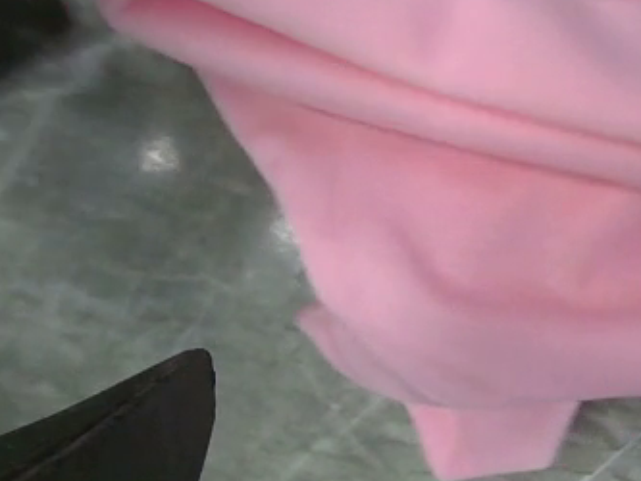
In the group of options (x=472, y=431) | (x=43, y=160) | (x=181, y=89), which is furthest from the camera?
(x=43, y=160)

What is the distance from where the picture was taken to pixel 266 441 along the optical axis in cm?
32.5

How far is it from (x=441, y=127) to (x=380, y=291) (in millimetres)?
56

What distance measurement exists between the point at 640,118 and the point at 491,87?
40 mm

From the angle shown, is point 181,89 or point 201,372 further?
point 181,89

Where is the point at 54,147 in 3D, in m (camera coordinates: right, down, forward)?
(-0.108, -0.038, 0.337)

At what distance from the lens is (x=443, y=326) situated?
233 millimetres

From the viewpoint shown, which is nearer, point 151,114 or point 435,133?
point 435,133

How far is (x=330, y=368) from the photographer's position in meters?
0.31

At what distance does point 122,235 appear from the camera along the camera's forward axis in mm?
333

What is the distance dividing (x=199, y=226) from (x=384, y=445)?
0.381 feet

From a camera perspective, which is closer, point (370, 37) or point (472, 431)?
point (370, 37)

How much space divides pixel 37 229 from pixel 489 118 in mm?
220

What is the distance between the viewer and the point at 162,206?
323 millimetres

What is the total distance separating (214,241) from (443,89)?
0.14m

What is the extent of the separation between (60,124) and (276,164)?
0.416 feet

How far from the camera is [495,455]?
0.28 meters

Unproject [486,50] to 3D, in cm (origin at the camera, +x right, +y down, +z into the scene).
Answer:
(4.4, -5.1, 20.0)

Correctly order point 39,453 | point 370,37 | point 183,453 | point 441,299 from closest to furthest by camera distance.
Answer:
point 39,453 < point 183,453 < point 370,37 < point 441,299

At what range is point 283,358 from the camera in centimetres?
31.5

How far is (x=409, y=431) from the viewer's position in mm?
299

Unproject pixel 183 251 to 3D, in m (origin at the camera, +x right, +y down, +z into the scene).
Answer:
(-0.054, 0.005, 0.323)

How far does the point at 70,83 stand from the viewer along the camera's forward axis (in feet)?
1.08
